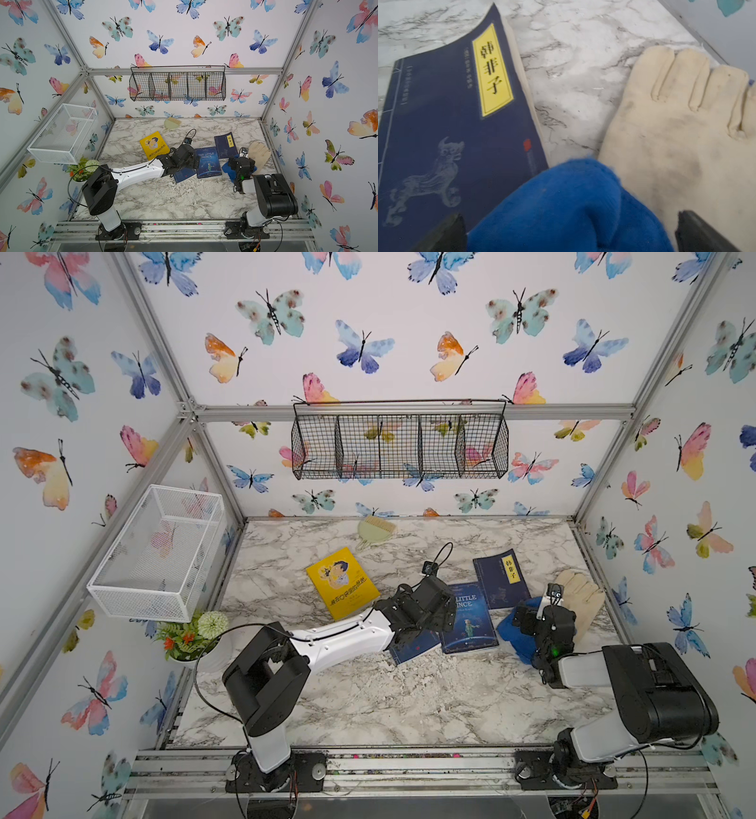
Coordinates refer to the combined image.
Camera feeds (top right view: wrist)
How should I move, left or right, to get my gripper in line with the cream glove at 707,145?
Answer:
right
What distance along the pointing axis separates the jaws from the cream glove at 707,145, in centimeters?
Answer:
7.5
